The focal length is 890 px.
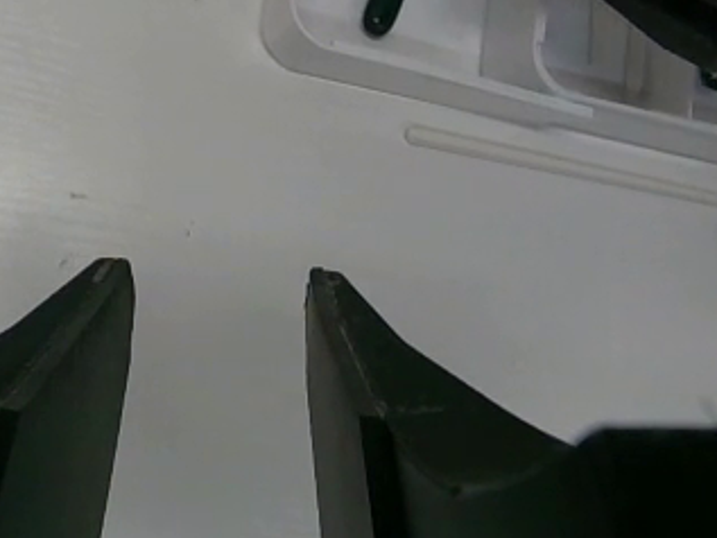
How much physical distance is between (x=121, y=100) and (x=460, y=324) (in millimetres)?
174

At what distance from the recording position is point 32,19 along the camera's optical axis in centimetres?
32.8

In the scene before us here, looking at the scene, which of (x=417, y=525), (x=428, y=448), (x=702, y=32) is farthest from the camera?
(x=702, y=32)

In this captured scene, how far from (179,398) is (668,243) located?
24.1 centimetres

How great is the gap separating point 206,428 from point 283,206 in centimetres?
9.4

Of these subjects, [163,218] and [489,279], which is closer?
[163,218]

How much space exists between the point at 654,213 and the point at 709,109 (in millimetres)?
57

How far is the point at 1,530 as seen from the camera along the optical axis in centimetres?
7.7

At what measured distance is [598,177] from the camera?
0.424m

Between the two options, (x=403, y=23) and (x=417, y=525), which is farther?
(x=403, y=23)

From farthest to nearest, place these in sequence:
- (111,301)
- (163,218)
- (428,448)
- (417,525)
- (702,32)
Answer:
(163,218) > (702,32) > (111,301) > (428,448) > (417,525)

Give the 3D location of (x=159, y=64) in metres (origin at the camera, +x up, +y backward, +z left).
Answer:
(0.082, -0.347, 0.080)

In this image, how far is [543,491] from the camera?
0.138ft

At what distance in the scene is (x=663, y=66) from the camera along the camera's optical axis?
420 millimetres

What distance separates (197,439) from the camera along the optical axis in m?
0.354

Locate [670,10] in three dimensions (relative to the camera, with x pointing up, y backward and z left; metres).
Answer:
(0.090, -0.314, -0.107)

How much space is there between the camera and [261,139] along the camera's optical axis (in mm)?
363

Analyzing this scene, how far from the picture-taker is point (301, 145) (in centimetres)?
37.0

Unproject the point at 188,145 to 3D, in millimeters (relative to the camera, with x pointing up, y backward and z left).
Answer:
(50, -352, 69)

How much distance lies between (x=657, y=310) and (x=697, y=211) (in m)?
0.053

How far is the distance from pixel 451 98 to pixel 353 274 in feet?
0.282

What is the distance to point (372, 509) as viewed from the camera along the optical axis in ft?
0.238

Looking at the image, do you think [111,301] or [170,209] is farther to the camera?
[170,209]
